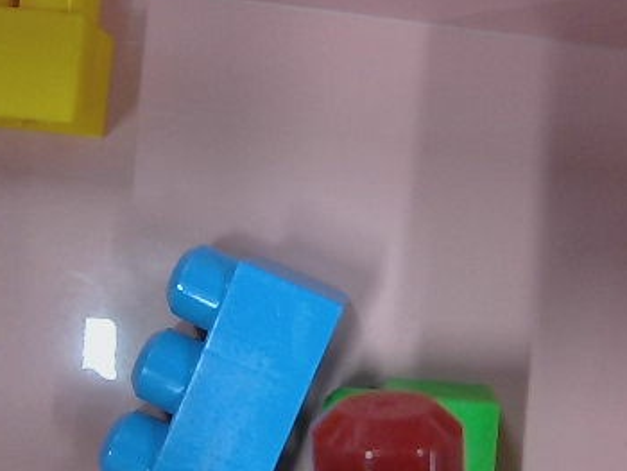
What's the distance from my viewpoint to the spot at (506, 348)? Roughly is fine.
approx. 11 in
How far is it from the spot at (572, 384) over to the spot at (574, 92)? Roughly is fine.
approx. 4 in
How far back from the lens is the spot at (303, 353)? Roughly is fine.
approx. 10 in
How much distance lies between the spot at (303, 353) and the spot at (506, 348), point to point? Roughly is fine.
approx. 3 in
